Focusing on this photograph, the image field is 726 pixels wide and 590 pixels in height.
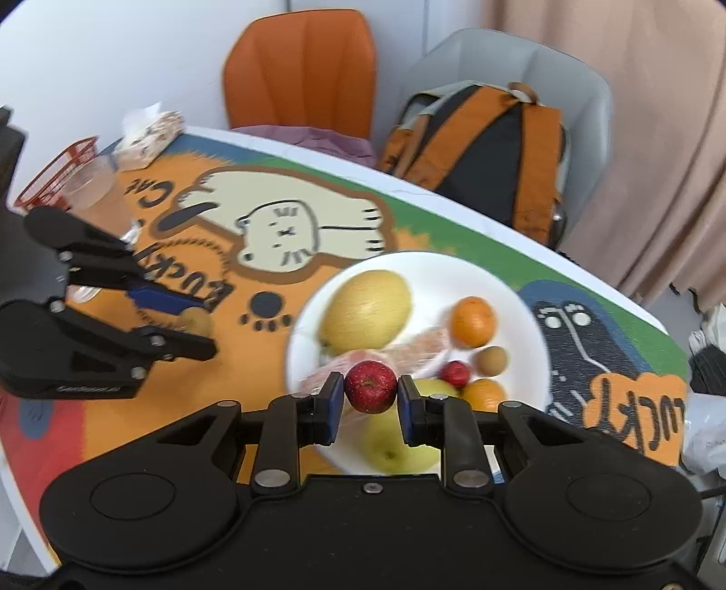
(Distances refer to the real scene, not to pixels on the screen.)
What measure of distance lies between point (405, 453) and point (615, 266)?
166.8cm

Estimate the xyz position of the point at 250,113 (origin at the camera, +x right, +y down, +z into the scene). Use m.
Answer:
(-0.386, -0.592, 0.908)

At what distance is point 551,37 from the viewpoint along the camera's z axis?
32.51 inches

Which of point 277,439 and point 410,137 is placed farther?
point 410,137

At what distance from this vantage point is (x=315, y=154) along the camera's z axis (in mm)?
479

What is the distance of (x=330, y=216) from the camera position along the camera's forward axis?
0.397 meters

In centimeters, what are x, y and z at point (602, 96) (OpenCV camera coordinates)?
(44.2, -38.9, 44.7)

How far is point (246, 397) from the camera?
27.3 cm

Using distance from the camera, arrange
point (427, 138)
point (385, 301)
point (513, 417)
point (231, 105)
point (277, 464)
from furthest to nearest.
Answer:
point (231, 105)
point (427, 138)
point (385, 301)
point (513, 417)
point (277, 464)

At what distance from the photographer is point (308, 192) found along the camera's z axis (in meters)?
0.424

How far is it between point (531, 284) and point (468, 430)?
1.000 ft

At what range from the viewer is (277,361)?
293 millimetres

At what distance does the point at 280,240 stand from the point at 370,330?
0.618ft

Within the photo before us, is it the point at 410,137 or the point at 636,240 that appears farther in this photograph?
the point at 636,240

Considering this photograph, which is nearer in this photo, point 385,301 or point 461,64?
point 385,301

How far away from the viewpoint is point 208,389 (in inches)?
10.84

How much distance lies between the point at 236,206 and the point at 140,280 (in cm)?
26.3

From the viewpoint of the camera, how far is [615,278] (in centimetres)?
134.4

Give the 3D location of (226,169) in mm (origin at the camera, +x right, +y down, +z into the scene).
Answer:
(-228, -205, 468)

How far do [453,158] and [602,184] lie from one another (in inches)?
40.99

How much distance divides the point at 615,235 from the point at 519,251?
1.325m

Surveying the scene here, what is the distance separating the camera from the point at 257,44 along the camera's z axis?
769 millimetres

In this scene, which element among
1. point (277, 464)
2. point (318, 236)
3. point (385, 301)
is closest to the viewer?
point (277, 464)
